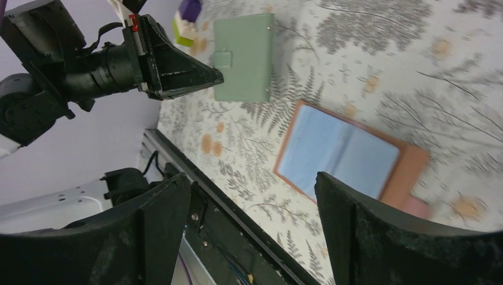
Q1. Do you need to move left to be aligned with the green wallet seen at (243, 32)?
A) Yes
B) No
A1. A

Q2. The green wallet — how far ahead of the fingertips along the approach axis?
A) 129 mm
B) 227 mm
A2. B

